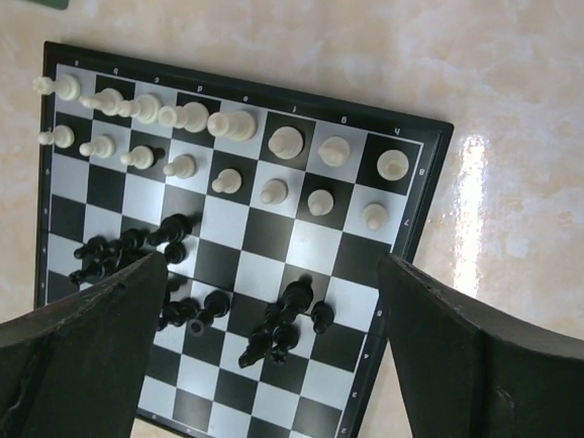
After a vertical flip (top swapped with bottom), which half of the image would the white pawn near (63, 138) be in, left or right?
left
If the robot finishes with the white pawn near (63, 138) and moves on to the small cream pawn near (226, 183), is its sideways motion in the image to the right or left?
right
